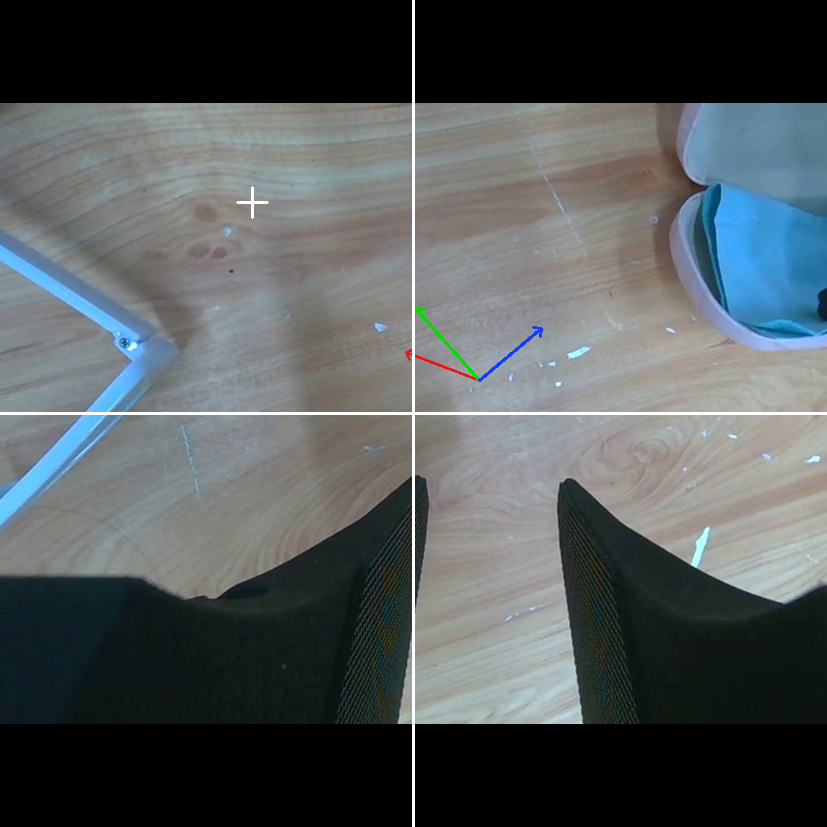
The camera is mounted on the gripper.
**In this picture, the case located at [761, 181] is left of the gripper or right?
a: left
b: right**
b: right

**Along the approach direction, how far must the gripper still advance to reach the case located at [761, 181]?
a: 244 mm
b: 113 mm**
b: 113 mm

